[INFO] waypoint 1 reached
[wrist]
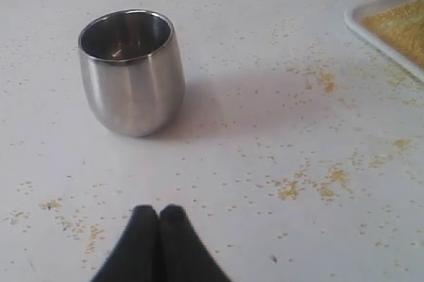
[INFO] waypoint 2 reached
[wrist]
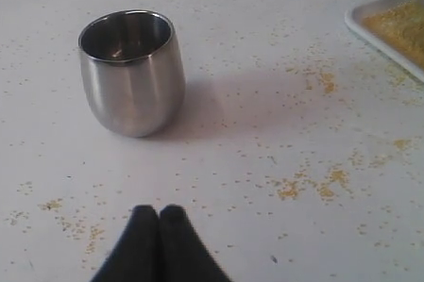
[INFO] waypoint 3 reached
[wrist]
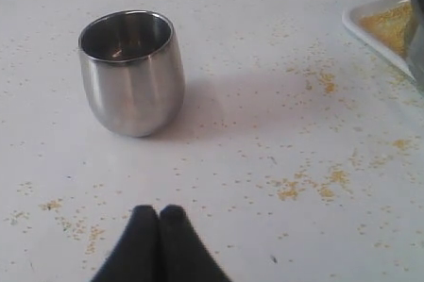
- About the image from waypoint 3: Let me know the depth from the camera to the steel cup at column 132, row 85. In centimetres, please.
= 31.2
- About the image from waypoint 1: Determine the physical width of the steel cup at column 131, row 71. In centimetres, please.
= 7.2
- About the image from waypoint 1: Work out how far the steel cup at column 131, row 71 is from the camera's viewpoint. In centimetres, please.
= 30.4
